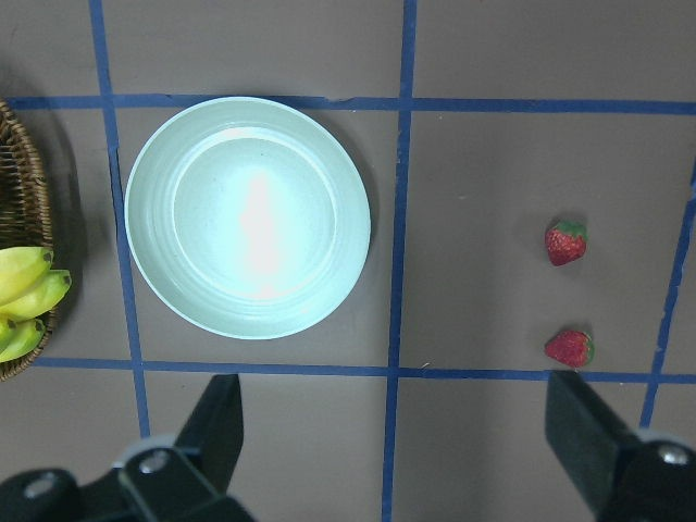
<question>how far sideways is the plate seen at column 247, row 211 from the tool tip
A: 4.3 inches to the right B: 4.3 inches to the left</question>
<answer>B</answer>
<question>Forward distance along the gripper's pointing direction, fingertips to the plate?
A: 10.7 inches B: 18.0 inches</question>
<answer>A</answer>
<question>How far is it, along the gripper's heading, from the fingertips to the small red strawberry seen at column 567, row 239?
A: 2.5 inches B: 1.3 inches C: 10.1 inches D: 5.0 inches</question>
<answer>C</answer>
